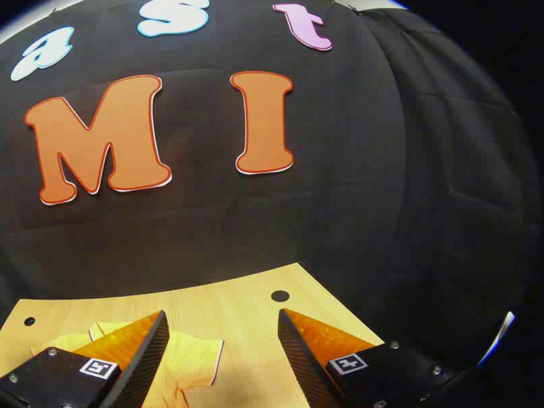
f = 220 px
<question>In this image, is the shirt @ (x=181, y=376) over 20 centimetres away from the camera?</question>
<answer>Yes</answer>
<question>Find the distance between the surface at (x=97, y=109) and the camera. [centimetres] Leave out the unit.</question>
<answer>31.9</answer>
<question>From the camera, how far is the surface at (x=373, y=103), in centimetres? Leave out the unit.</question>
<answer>56.5</answer>
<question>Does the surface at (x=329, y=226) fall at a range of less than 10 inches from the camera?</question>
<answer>No</answer>
